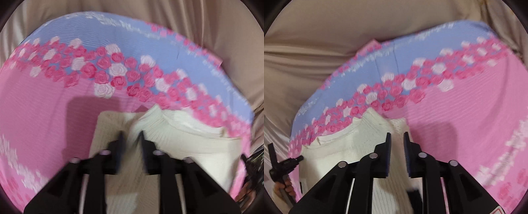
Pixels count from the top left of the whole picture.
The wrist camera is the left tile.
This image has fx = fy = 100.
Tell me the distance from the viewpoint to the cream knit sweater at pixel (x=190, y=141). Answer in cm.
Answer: 16.0 centimeters
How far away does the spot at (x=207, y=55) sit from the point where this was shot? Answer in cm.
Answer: 31.5 centimeters
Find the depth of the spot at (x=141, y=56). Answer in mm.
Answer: 195 millimeters
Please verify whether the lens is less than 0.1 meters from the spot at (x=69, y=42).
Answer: no
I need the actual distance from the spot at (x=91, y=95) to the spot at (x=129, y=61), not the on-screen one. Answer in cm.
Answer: 9.9 centimeters
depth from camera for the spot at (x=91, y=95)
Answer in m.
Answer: 0.145 meters
